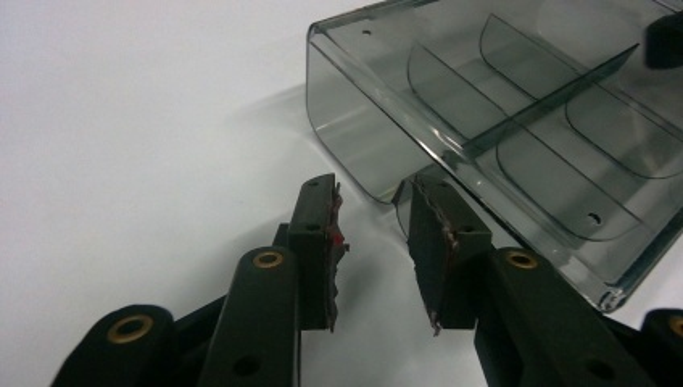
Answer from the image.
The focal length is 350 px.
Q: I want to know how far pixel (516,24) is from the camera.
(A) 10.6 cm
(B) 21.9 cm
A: B
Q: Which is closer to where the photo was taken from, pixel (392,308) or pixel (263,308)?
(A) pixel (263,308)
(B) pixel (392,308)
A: A
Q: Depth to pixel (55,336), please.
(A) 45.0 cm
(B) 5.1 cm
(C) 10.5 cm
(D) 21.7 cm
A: C
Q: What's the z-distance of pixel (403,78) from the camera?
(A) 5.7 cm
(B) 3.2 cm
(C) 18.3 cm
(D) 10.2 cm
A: C
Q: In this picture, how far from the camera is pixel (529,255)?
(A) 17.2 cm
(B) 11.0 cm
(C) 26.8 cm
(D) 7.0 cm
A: D
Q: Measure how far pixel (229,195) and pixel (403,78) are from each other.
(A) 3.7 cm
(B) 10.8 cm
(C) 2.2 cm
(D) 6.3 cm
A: B
